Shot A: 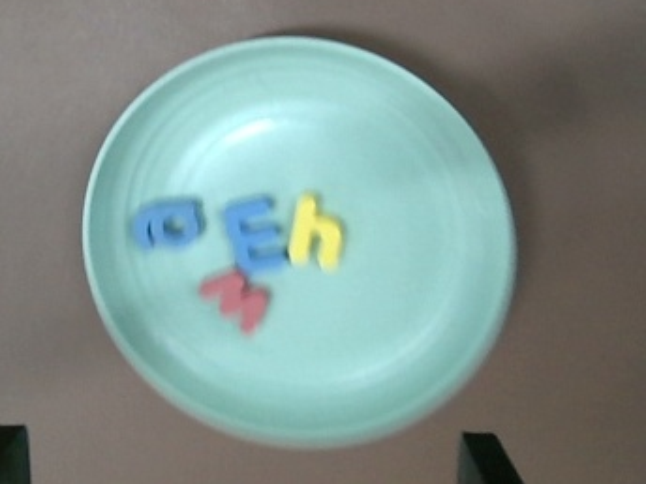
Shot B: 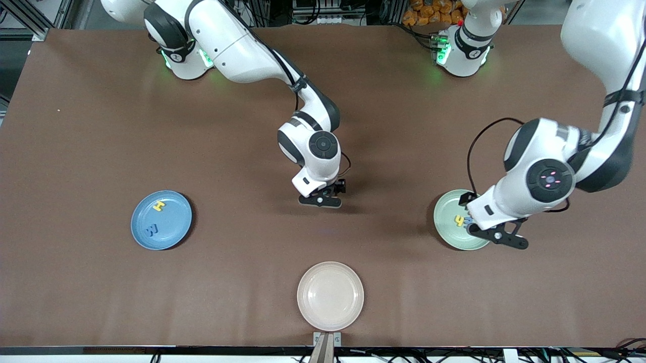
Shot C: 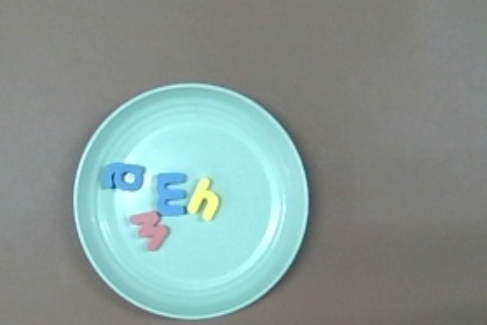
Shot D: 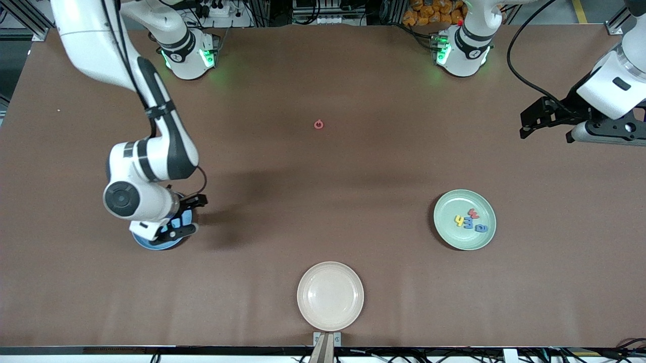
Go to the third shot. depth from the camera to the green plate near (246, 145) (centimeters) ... 58.9
